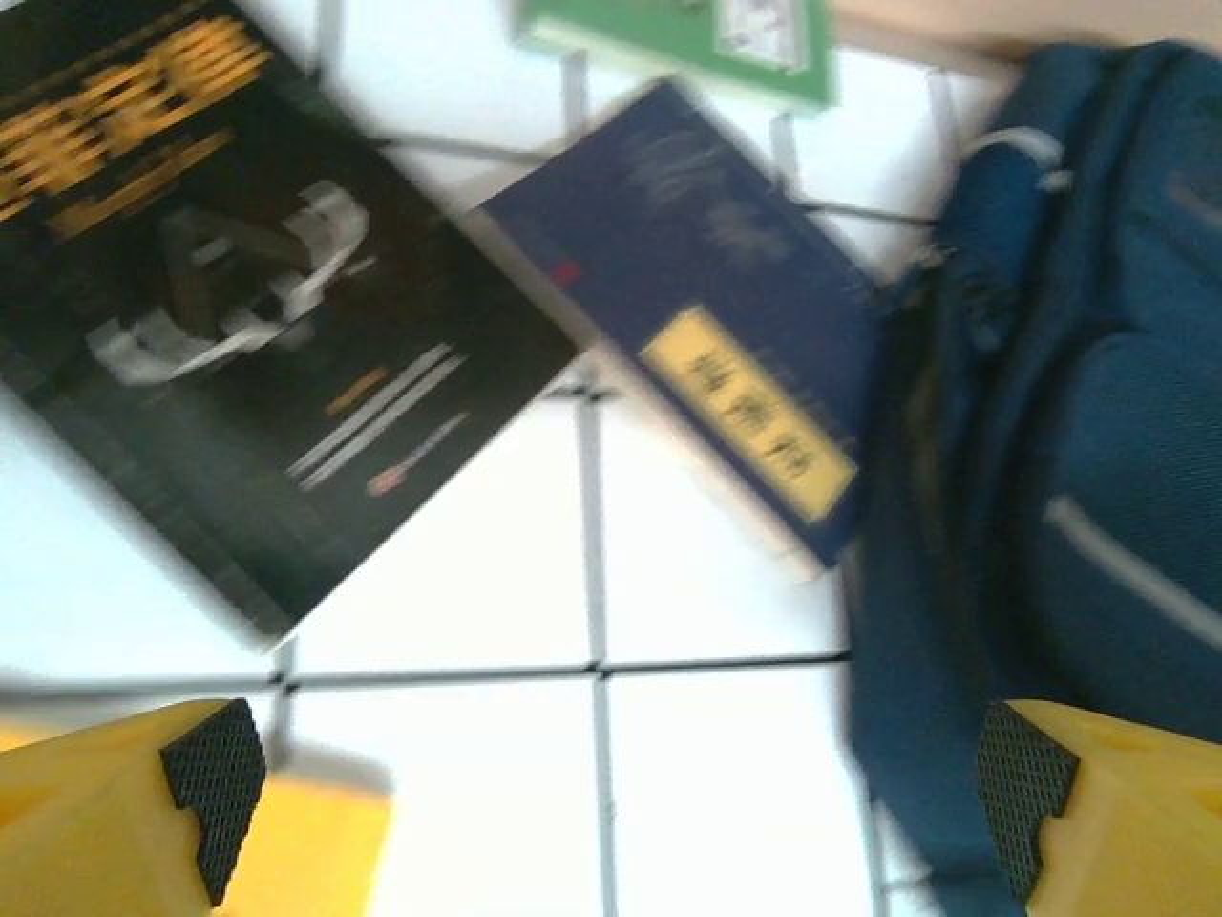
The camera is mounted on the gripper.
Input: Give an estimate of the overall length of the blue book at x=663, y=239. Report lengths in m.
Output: approx. 0.164 m
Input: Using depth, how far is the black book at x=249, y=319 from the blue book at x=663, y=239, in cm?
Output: approx. 15.5 cm
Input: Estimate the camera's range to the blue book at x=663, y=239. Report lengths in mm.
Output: approx. 300 mm
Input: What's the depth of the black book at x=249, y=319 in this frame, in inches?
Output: approx. 9.4 in
